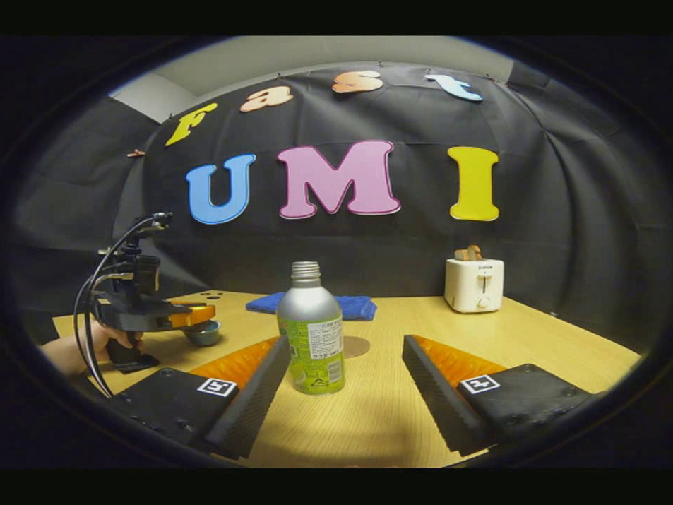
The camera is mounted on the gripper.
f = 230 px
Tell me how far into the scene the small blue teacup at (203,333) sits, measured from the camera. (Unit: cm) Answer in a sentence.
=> The small blue teacup at (203,333) appears at a camera distance of 30.4 centimetres.
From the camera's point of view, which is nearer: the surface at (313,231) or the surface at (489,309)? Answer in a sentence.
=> The surface at (313,231) and the surface at (489,309) differ in depth, and the closer of them is the surface at (489,309).
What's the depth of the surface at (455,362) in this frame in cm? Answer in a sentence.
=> The estimated depth of the surface at (455,362) from the camera is 9.5 centimetres.
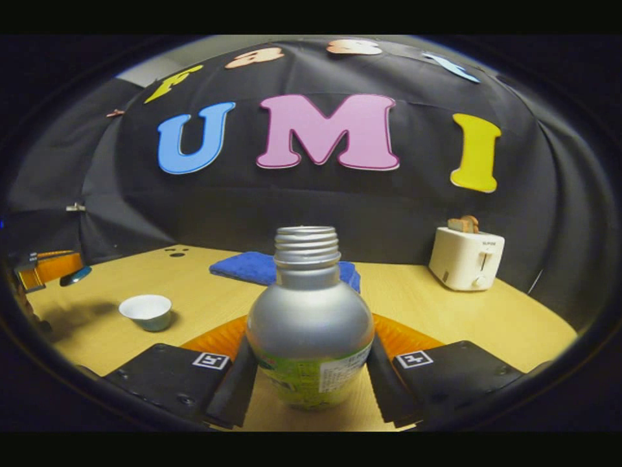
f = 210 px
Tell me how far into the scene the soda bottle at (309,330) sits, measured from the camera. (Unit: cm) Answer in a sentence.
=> The soda bottle at (309,330) appears at a camera distance of 7.0 centimetres.
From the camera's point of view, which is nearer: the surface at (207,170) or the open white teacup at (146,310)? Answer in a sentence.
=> The surface at (207,170) and the open white teacup at (146,310) differ in depth, and the closer of them is the open white teacup at (146,310).
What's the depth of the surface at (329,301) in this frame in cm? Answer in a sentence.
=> The estimated depth of the surface at (329,301) from the camera is 7.9 centimetres.
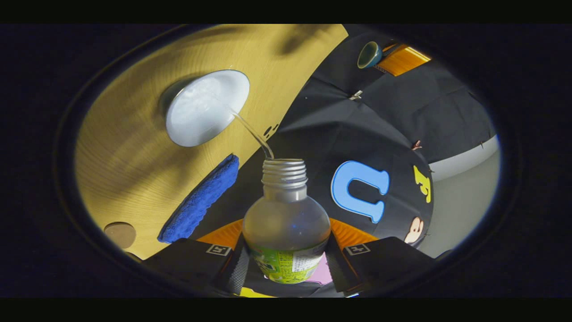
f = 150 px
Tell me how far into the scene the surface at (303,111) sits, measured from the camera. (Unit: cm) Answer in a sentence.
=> The surface at (303,111) appears at a camera distance of 70.5 centimetres.
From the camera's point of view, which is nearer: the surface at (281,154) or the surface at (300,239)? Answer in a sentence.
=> The surface at (281,154) and the surface at (300,239) differ in depth, and the closer of them is the surface at (300,239).
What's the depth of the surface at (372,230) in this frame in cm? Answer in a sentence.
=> The estimated depth of the surface at (372,230) from the camera is 45.0 centimetres.
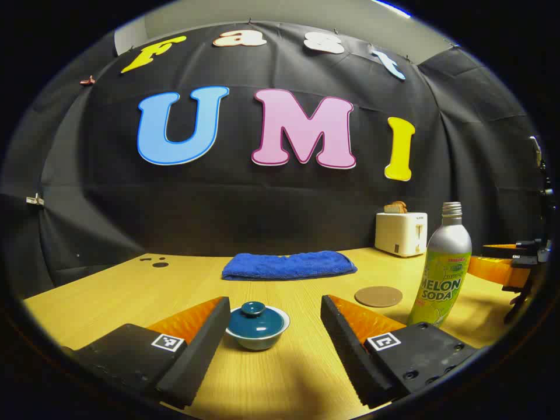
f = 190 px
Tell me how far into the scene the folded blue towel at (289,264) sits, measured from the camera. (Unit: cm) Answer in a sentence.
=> The folded blue towel at (289,264) appears at a camera distance of 48.2 centimetres.
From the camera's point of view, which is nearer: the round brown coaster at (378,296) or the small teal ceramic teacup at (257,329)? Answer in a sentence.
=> The round brown coaster at (378,296) and the small teal ceramic teacup at (257,329) differ in depth, and the closer of them is the small teal ceramic teacup.
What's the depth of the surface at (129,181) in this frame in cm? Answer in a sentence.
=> The estimated depth of the surface at (129,181) from the camera is 47.0 centimetres.
